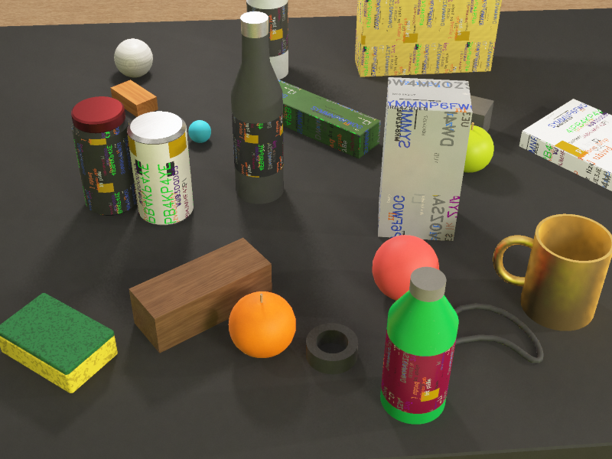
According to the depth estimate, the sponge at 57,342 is 832 millimeters from the camera.
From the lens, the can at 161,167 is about 969 millimeters away.
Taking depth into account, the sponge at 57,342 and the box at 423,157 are 424 millimeters apart.
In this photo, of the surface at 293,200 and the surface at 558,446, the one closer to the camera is the surface at 558,446.
